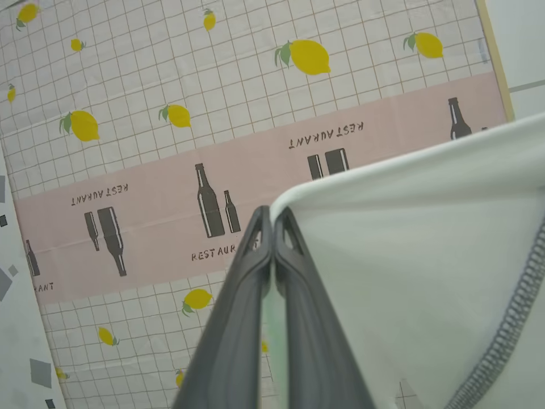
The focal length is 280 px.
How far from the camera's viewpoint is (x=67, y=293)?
0.79 m

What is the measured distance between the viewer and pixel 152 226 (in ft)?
2.36

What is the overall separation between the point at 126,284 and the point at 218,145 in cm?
45.7

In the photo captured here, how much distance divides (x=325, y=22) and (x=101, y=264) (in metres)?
0.85

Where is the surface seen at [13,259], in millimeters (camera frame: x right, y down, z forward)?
(-797, 170, 805)

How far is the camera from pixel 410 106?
62.0cm

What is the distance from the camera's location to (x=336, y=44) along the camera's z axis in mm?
637

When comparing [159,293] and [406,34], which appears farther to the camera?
[159,293]

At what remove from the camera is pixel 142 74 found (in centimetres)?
69.7

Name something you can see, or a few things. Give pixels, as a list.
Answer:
- pink band (154,199)
- garment (437,255)

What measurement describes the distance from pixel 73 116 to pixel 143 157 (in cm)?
24.4

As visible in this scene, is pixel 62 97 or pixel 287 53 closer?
pixel 287 53

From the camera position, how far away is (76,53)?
2.346 feet

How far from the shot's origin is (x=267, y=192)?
67.9cm

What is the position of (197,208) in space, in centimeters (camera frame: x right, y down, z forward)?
(-18.9, 0.8, 70.0)

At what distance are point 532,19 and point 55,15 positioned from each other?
1.14m

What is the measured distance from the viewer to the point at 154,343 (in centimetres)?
75.7

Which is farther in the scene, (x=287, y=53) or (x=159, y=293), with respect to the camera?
(x=159, y=293)
